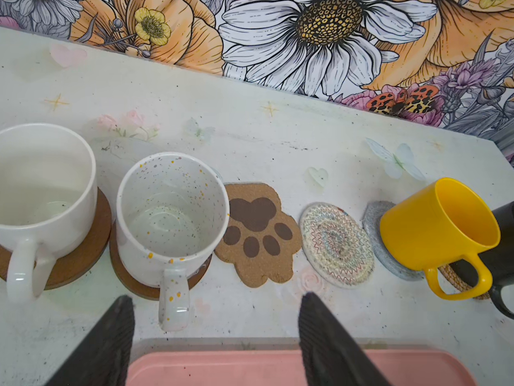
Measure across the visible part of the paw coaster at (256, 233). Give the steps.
Actual span ≈ 12.7 cm
Opposite edges: (252, 288), (269, 185)
Span in the image = sqrt((269 - 252)^2 + (288 - 185)^2) = 104 px
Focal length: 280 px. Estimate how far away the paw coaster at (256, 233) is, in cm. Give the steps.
Distance = focal length * actual span / span in the image = 280 * 12.7 / 104 = 34.2 cm
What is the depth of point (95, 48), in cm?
45.3
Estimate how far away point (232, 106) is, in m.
0.467
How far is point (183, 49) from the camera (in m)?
0.494
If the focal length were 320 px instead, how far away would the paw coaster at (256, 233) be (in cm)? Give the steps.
Distance = focal length * actual span / span in the image = 320 * 12.7 / 104 = 39.1 cm
